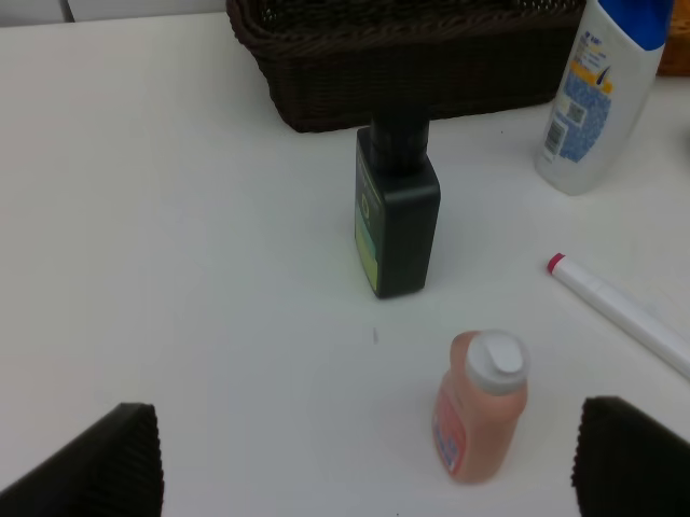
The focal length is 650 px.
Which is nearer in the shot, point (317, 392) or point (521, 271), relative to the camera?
point (317, 392)

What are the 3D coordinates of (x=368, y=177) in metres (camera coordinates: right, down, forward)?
(0.010, -0.050, 0.376)

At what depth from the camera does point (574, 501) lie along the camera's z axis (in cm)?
36.8

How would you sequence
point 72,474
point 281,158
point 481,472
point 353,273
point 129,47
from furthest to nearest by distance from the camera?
1. point 129,47
2. point 281,158
3. point 353,273
4. point 481,472
5. point 72,474

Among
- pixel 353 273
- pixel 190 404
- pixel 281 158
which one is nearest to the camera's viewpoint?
pixel 190 404

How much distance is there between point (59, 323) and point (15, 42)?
0.997ft

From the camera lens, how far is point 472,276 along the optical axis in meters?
0.45

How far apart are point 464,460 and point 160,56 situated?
43.3 centimetres

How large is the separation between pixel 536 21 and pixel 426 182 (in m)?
0.18

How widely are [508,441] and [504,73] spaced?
0.986 feet

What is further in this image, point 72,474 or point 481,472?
point 481,472

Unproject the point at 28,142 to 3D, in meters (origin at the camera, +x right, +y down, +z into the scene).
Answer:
(-0.251, -0.094, 0.515)

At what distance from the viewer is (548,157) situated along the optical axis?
19.57 inches

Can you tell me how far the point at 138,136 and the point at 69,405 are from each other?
226 millimetres

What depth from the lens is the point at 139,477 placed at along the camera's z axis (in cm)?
11.2

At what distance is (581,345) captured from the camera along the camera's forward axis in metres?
0.42

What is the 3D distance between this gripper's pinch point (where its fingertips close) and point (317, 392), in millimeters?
283

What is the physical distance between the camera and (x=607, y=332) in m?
0.43

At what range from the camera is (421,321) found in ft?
1.41

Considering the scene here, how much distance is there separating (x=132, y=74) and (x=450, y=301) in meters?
0.34

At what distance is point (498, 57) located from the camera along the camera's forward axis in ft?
1.61

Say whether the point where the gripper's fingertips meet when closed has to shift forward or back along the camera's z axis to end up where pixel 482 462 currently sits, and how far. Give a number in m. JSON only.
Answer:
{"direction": "forward", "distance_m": 0.217}

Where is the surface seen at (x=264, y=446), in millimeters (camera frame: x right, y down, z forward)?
(-50, 107, 381)

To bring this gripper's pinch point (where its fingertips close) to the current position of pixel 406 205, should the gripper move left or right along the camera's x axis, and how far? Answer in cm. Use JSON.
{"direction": "right", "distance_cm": 2.8}

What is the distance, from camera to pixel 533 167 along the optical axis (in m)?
0.51

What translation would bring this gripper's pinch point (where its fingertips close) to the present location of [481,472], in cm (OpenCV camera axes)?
(6.6, 8.2, 22.8)
